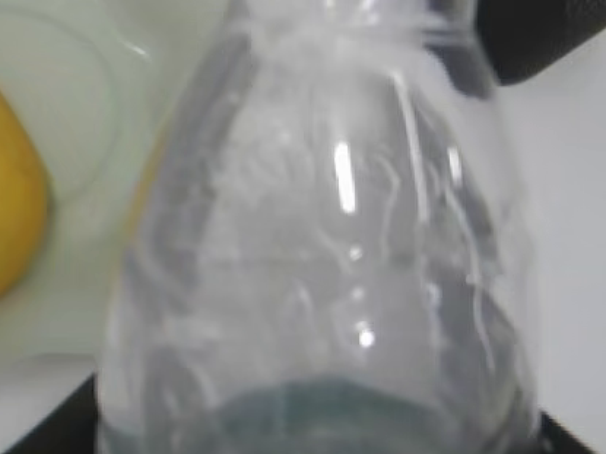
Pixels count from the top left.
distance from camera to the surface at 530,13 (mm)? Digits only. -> 292
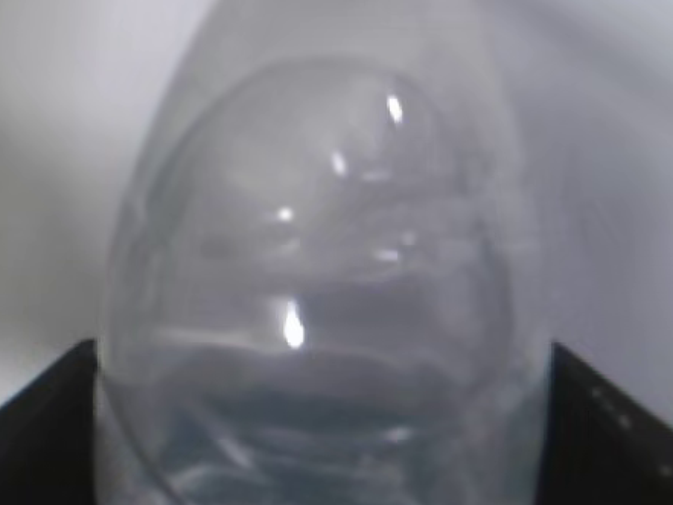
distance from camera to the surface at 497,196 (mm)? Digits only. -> 125
